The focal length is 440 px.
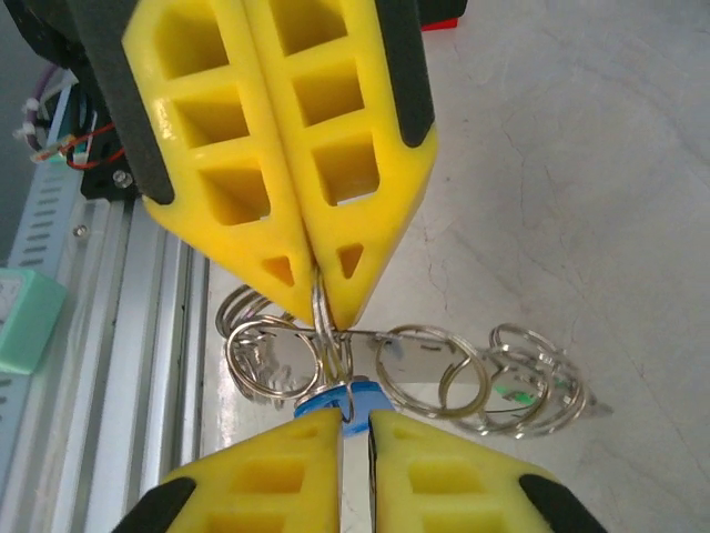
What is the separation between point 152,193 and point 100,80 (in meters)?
0.019

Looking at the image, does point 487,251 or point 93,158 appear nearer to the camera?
point 487,251

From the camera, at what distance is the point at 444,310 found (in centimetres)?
27.3

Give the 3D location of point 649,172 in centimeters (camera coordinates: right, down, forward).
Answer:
(21.3, -6.8, 30.8)

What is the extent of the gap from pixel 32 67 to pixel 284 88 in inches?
19.24

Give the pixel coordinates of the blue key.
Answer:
[333,400]

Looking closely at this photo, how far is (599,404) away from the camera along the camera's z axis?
0.786 ft

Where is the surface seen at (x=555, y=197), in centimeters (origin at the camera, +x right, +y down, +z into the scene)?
(14.4, -5.0, 30.4)

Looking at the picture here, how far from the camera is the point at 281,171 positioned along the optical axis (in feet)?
0.237

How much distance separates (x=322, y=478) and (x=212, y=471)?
0.017 metres

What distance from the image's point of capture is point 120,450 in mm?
249

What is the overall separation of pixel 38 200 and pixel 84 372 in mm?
157

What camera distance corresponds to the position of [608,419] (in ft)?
0.774

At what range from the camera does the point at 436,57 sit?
381 mm

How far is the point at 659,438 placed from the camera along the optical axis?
23.0cm

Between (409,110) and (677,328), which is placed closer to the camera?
(409,110)

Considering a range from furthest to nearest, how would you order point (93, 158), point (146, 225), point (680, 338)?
point (93, 158), point (146, 225), point (680, 338)

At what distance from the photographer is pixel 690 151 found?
31.3cm
